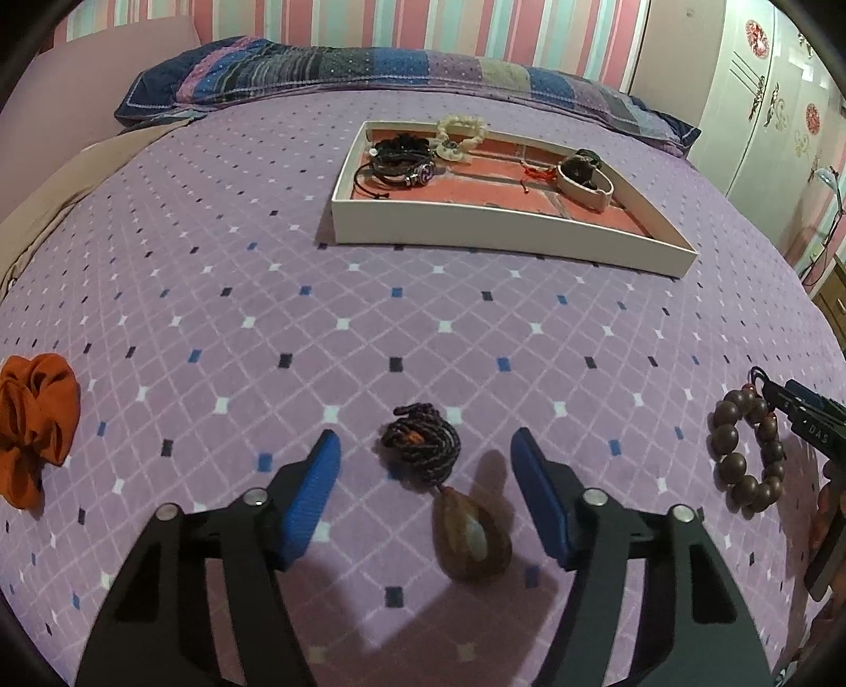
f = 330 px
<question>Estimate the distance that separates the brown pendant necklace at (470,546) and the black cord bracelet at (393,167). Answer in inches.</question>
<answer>About 12.2in apart.</answer>
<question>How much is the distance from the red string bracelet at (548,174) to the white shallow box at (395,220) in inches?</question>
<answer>It's about 10.0in.</answer>
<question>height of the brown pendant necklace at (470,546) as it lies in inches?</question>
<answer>I'd say 0.6in.</answer>
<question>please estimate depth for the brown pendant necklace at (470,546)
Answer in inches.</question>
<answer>Approximately 3.9in.</answer>
